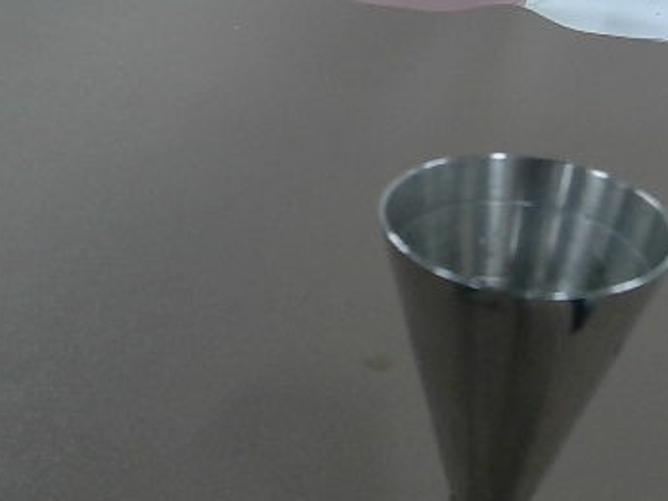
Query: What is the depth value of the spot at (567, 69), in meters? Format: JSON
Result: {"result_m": 0.531}
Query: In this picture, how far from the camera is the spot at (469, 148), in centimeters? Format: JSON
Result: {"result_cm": 43.2}
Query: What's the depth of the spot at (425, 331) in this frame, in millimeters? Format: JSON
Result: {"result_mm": 138}
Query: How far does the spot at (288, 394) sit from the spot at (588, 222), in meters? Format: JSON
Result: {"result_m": 0.146}
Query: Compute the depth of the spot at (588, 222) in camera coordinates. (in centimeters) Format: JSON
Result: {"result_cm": 15.6}
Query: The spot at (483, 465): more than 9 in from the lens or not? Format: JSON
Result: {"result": false}
